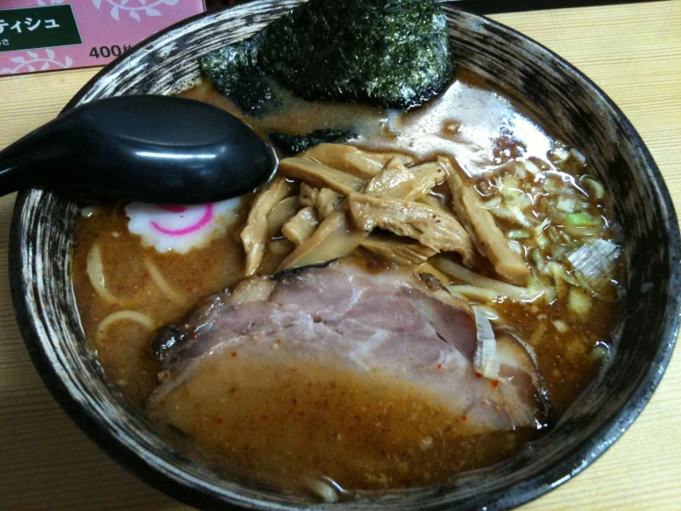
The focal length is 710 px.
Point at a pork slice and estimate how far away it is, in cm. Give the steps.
Pixel: (361, 339)
Edge pixels: (162, 331), (535, 370)
Span in the image = √((535 − 162)² + (370 − 331)²) = 375 px
Physical span ≈ 11.0 cm
Depth = focal length × physical span ÷ span in the image = 710 × 11.0 ÷ 375 = 20.8 cm
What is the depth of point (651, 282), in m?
0.214
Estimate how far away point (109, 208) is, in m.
0.235
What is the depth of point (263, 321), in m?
0.210
